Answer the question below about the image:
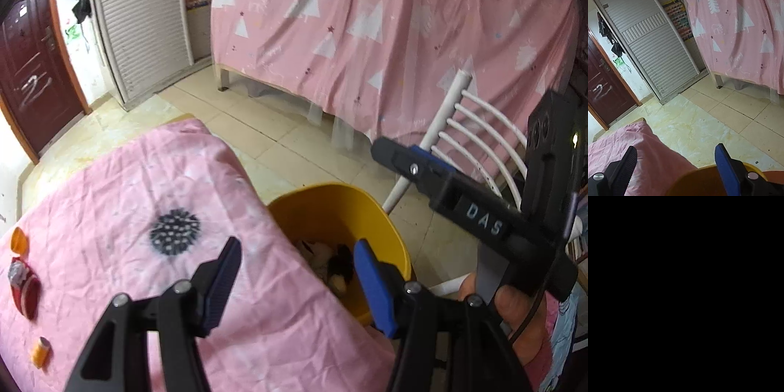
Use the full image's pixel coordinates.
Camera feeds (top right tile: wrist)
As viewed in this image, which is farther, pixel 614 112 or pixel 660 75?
pixel 614 112

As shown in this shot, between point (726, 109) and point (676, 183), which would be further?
point (726, 109)

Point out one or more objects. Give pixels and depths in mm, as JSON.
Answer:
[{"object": "bin", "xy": [674, 189], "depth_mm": 267}]

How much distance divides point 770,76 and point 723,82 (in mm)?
923

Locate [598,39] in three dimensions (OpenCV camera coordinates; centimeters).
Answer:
(-147.1, -105.1, 202.9)

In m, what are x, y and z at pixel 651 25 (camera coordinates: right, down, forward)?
(-0.462, -1.028, 1.823)

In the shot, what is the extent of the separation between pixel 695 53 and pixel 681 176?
7.082 ft

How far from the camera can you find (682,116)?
1.707 metres

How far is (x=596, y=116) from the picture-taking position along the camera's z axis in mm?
2339

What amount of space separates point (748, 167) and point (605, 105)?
2716mm

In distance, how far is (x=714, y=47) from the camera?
4.541 feet

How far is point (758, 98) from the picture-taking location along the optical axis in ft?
4.368

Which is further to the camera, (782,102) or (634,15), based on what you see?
(634,15)

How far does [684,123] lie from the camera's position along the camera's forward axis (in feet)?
5.148

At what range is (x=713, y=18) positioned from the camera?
1198 millimetres

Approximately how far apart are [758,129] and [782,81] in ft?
1.408

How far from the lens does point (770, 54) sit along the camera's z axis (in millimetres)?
892

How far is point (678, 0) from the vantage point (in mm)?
1915
